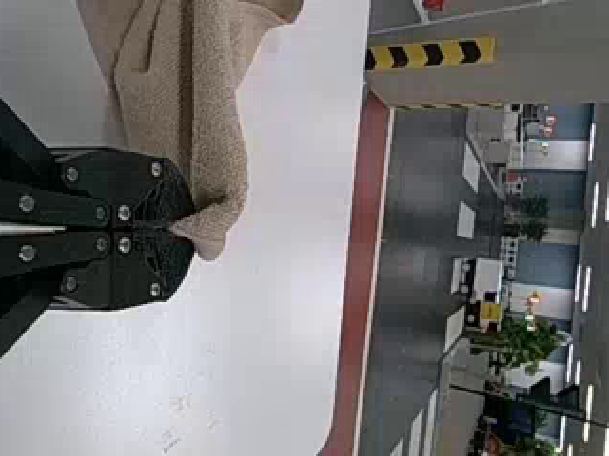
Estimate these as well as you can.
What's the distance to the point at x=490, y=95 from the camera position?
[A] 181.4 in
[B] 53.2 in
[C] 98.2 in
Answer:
[C]
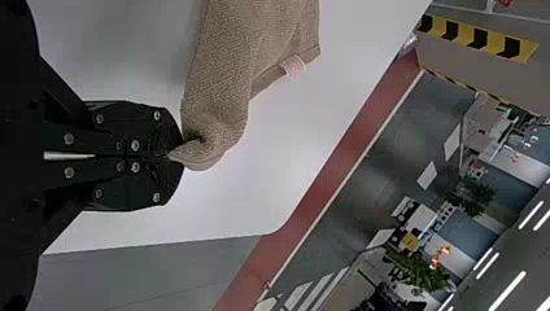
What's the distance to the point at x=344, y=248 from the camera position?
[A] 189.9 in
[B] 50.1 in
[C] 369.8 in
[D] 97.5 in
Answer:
[A]
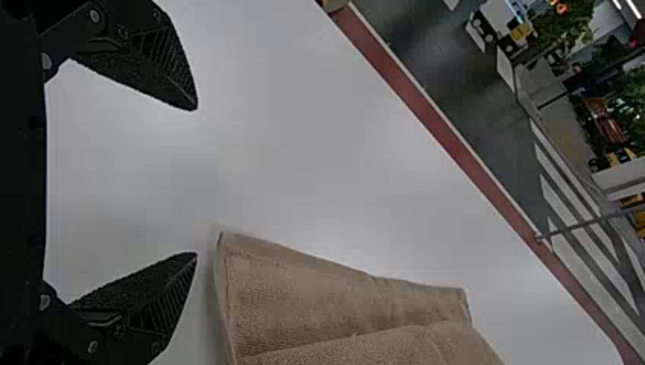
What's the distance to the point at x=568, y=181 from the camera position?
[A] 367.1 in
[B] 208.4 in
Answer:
[B]
